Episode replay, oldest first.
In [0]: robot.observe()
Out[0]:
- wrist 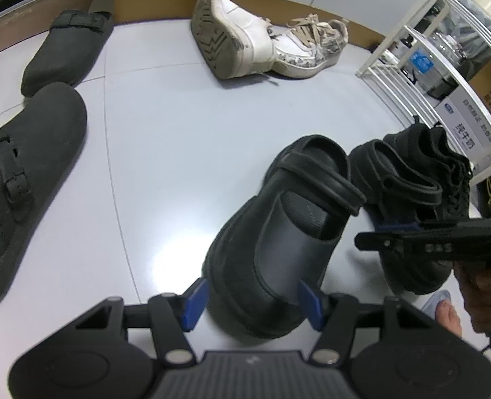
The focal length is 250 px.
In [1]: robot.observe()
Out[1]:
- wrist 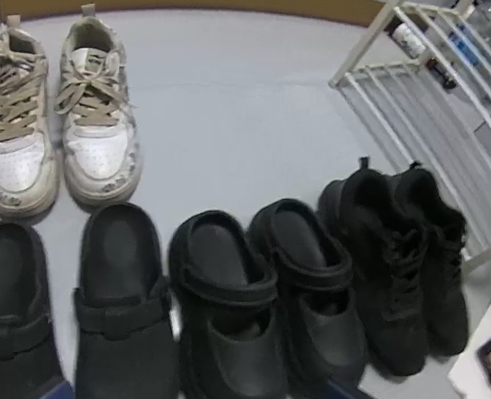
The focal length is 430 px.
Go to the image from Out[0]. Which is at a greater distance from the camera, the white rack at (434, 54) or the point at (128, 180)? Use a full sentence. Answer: Of the white rack at (434, 54) and the point at (128, 180), the more distant from the viewpoint is the white rack at (434, 54).
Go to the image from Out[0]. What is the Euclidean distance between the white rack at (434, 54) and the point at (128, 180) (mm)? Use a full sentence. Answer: The Euclidean distance from the white rack at (434, 54) to the point at (128, 180) measures 681 millimetres.
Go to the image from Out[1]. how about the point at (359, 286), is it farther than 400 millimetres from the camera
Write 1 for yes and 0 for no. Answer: 1
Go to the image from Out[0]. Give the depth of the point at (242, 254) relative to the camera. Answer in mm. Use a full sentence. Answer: The distance between the lens and the point at (242, 254) is 197 millimetres.
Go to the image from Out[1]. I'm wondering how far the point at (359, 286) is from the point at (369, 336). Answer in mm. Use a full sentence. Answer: Going straight from the point at (369, 336) to the point at (359, 286) covers 69 millimetres.
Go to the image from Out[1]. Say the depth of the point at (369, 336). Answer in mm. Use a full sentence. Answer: The estimated depth of the point at (369, 336) from the camera is 527 millimetres.
